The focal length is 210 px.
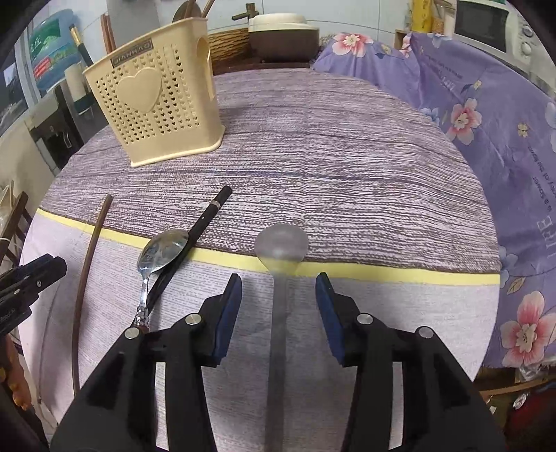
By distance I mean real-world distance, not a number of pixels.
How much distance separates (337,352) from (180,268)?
0.399 feet

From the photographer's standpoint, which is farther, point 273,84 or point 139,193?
point 273,84

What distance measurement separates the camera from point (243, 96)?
1.116 feet

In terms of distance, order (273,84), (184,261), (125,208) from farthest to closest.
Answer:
1. (273,84)
2. (125,208)
3. (184,261)

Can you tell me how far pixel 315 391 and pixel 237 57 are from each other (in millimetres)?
945

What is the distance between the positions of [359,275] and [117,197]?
0.870 ft

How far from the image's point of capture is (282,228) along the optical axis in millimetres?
156

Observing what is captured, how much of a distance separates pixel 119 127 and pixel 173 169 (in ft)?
0.313

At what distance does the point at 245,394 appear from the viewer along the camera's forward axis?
0.297ft

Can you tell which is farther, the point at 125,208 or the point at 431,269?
the point at 125,208

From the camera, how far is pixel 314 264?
0.451 ft

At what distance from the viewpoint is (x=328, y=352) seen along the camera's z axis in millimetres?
103

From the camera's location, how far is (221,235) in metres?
0.159

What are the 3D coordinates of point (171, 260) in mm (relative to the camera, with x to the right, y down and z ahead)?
(-79, 27, 143)

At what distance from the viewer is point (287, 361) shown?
4.00 inches

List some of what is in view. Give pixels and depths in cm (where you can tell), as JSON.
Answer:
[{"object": "black chopstick", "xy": [209, 212], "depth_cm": 16.6}, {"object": "floral purple cloth", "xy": [469, 115]}, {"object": "metal spoon", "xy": [163, 250], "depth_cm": 13.7}, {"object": "pale translucent spoon", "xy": [280, 243], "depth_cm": 14.5}]

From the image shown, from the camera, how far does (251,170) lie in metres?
0.203

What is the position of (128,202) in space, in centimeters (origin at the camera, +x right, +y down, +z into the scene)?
(-16.6, -2.4, 19.3)
